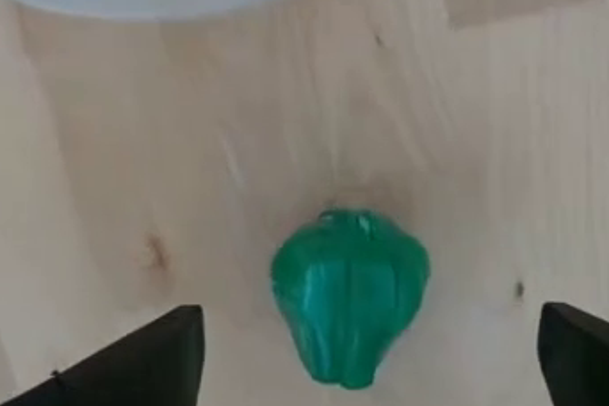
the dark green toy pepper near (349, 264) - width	46 millimeters
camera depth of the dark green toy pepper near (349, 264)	171 millimeters
